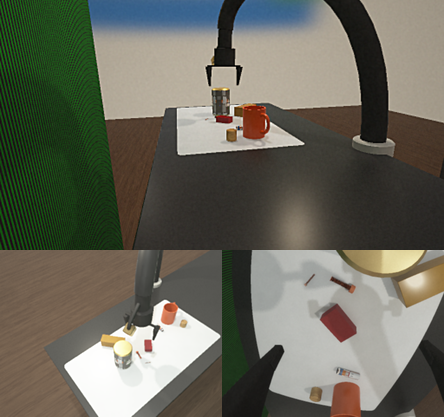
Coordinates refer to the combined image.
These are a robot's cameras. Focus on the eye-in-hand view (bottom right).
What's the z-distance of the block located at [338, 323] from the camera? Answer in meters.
0.215
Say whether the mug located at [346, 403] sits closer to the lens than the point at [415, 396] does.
yes
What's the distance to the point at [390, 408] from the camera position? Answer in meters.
0.391
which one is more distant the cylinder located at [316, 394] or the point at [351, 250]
cylinder located at [316, 394]
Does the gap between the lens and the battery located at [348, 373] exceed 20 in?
no
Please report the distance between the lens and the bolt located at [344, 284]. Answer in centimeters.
19.3
